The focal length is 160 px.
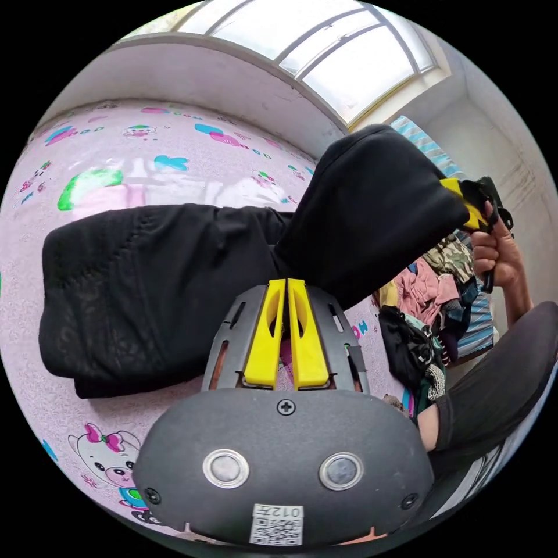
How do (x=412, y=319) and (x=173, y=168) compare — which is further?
(x=412, y=319)

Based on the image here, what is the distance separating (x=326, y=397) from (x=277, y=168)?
2.809 feet

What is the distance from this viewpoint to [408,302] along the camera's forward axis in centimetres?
76.6

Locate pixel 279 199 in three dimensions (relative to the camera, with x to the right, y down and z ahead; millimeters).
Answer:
(-3, -282, 510)

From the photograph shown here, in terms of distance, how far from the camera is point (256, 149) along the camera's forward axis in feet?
2.172

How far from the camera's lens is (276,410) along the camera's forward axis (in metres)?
0.045

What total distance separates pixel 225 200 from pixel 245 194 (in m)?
0.084

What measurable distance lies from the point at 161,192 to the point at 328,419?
41.1 centimetres

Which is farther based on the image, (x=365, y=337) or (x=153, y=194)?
(x=365, y=337)

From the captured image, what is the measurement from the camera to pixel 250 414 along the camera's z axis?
44 mm

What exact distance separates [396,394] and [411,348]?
0.627ft

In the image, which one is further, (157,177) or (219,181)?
(219,181)

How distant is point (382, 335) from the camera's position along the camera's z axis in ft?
1.701

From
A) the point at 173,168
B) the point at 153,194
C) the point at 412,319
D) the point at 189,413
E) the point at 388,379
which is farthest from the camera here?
the point at 412,319

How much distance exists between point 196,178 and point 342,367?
46.8 cm

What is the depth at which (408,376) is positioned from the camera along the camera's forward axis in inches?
17.84

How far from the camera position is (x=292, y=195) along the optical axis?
59.5 centimetres

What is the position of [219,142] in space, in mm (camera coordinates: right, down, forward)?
(-253, -586, 500)

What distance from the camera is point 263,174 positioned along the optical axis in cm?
55.0

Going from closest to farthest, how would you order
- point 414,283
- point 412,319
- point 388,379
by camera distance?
point 388,379
point 412,319
point 414,283

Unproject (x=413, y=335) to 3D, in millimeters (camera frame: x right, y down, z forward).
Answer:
(561, 218, 527)

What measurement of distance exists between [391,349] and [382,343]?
42mm

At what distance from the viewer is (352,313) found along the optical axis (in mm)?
459
